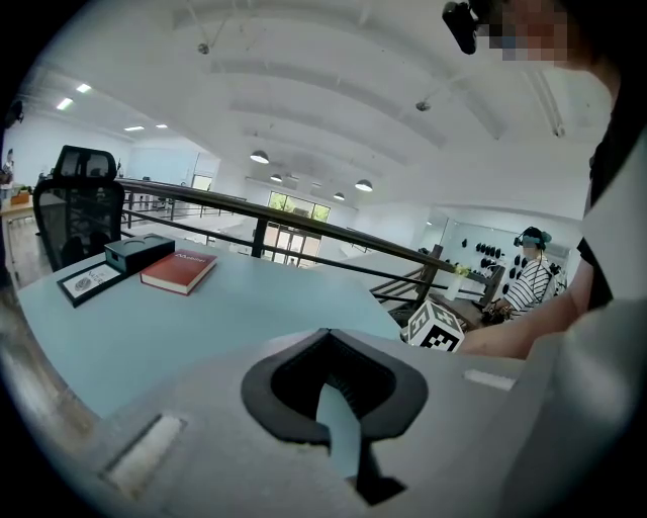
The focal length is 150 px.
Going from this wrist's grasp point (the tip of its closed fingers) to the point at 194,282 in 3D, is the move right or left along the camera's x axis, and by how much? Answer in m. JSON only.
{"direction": "left", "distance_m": 0.399}

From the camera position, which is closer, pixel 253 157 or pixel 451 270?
pixel 451 270

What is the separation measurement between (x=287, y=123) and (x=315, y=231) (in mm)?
4349

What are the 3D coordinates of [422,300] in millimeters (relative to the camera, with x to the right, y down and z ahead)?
(891, 416, 1236)

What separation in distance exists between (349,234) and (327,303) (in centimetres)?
52.1

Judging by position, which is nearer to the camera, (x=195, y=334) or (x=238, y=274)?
(x=195, y=334)

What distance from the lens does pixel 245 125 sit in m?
3.44

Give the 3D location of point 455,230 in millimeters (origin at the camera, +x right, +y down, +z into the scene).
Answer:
(4178, -824, 3989)

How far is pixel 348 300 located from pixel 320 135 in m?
4.70

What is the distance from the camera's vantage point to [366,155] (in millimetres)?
4045

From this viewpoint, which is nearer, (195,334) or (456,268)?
(195,334)

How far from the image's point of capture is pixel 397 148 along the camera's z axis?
3305 millimetres

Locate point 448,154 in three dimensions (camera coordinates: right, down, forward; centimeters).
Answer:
(303.6, -250.6, 272.6)

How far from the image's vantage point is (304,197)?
19.231 feet

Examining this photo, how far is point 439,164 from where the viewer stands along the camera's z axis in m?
3.11

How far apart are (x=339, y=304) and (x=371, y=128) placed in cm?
417.9

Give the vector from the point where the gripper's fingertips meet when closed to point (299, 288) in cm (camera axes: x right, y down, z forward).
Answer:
(-11.2, 8.2, 50.2)

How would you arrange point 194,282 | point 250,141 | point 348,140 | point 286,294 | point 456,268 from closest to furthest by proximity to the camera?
point 194,282
point 286,294
point 456,268
point 348,140
point 250,141

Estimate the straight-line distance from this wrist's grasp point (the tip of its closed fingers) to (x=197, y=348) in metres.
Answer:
0.30

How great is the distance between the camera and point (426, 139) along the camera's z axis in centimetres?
261.8

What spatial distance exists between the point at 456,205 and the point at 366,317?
3776mm

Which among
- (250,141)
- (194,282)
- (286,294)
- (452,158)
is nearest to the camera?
(194,282)

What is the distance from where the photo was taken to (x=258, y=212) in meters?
0.82

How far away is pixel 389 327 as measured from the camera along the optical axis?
0.51 meters

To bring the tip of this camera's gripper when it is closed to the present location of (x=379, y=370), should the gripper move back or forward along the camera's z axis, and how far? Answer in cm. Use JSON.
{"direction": "back", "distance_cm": 5.3}

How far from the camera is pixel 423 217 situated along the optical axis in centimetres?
373.9

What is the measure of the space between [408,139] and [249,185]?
18.219 feet
